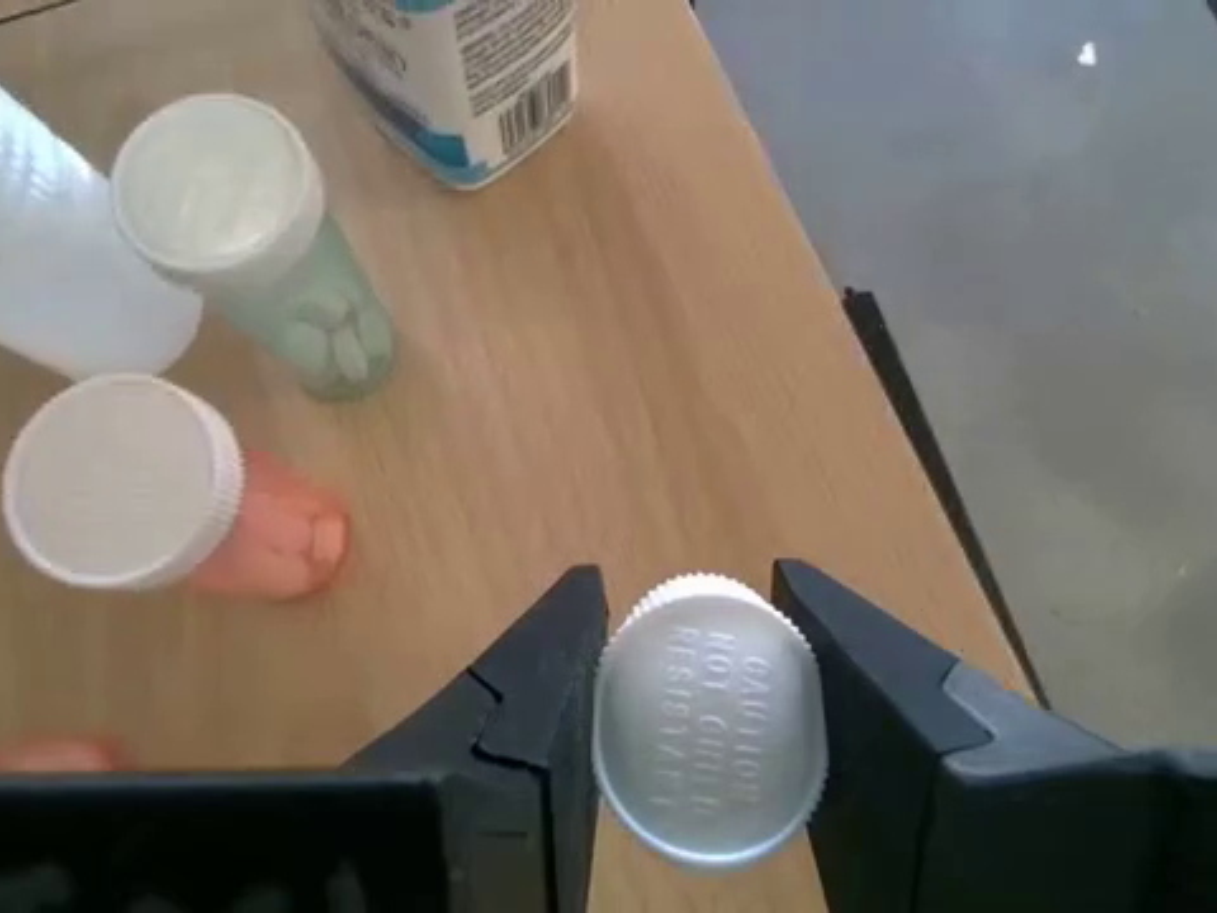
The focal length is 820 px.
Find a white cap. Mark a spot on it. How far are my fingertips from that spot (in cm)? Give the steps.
Where the fingertips would meet: at (696, 597), depth ~ 10.9 cm
White cap: at (122, 480), depth ~ 9.8 cm
Ahead = object depth - fingertip depth = 9.8 - 10.9 = -1.1 cm
Right of the fingertips ~ -7.0 cm
Down from the fingertips ~ -1.6 cm
Straight-line distance = sqrt(ahead**2 + right**2 + down**2) = sqrt((-1.1)**2 + (-7.0)**2 + (-1.6)**2) = 7.3 cm
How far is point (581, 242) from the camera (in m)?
0.18
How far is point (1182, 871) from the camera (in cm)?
3.8
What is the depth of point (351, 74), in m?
0.16
